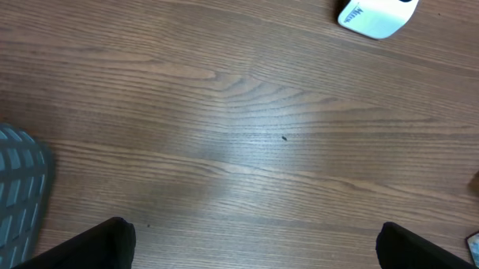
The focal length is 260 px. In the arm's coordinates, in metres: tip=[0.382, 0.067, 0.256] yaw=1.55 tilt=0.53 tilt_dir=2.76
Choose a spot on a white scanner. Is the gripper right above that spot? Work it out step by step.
White scanner: at (373, 18)
Spot straight below the gripper: (214, 173)
Offset right in the picture ≈ 0.214 m
Offset up in the picture ≈ 0.221 m
Picture right, in the arm's axes = (cos(yaw), sin(yaw)) = (cos(1.55), sin(1.55)) = (0.021, 1.000)
Picture up, in the arm's axes = (-sin(yaw), cos(yaw)) = (-1.000, 0.021)
Move = offset right × picture right + offset up × picture up = 0.214 × (0.021, 1.000) + 0.221 × (-1.000, 0.021) = (-0.217, 0.219) m
Goal = tip + move = (0.382, 0.067) + (-0.217, 0.219) = (0.165, 0.286) m
Distance to move = √((-0.217)² + 0.219²) = 0.308 m
Lined up (within 0.02 m)? 0.308 ≥ 0.02, so no
